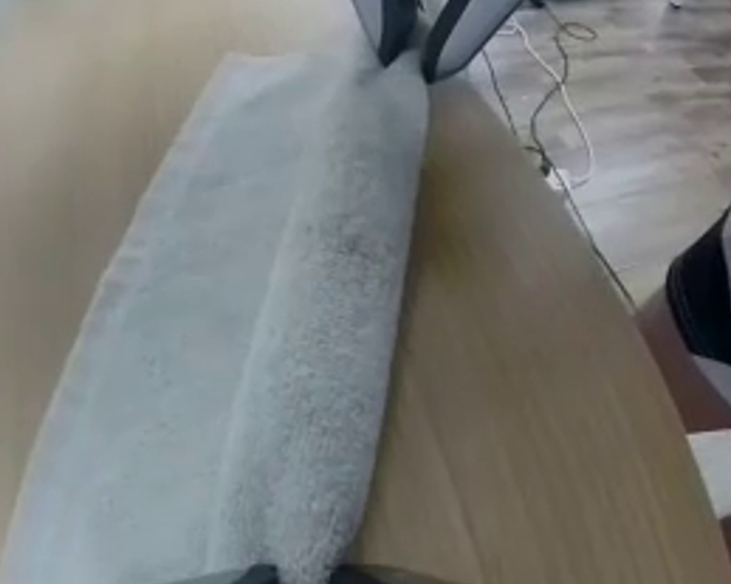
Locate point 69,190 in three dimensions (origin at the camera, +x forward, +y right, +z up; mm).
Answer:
(192, -152, 59)

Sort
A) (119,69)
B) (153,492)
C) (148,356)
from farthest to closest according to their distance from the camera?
(119,69) → (148,356) → (153,492)

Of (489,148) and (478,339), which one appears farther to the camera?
(489,148)

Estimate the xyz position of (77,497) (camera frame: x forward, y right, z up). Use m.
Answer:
(0.113, -0.097, -0.068)

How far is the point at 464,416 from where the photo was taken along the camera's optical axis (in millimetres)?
124

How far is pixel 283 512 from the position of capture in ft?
0.36

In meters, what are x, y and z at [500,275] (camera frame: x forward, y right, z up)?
(0.149, 0.047, 0.006)

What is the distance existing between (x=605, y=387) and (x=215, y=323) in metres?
0.13

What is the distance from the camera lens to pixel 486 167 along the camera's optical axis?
175 millimetres

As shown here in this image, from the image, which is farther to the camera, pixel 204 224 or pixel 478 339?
pixel 204 224

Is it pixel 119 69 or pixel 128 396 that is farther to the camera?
pixel 119 69

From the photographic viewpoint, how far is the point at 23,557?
0.332 feet

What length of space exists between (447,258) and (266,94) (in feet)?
0.43

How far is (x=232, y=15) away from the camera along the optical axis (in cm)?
26.8

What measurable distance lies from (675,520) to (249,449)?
0.13 meters

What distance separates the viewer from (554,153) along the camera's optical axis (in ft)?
4.18

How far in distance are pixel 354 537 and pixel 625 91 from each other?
1809 millimetres

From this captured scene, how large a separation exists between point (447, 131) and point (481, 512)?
0.15m

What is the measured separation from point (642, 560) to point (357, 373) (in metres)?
0.10

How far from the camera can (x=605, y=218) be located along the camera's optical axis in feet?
3.76

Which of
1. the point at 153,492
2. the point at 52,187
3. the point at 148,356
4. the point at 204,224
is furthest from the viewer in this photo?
the point at 52,187

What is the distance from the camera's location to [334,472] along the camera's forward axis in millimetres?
115

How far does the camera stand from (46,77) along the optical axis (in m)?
0.27
